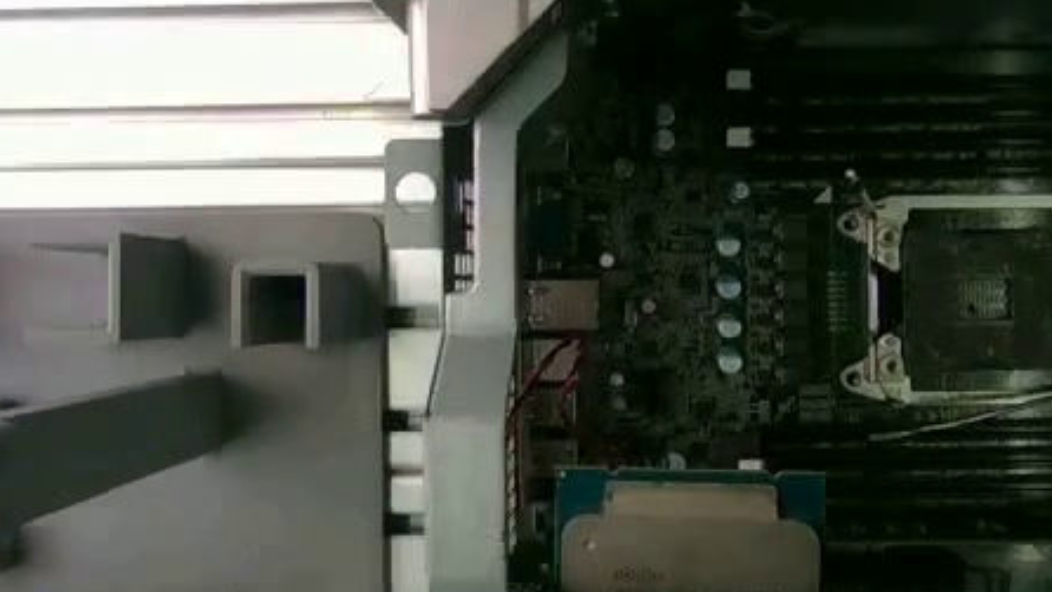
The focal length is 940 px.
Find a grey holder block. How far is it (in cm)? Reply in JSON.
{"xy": [147, 267], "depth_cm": 33.7}
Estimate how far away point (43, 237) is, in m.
0.361
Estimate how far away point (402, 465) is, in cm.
36.1
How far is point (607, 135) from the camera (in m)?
0.342
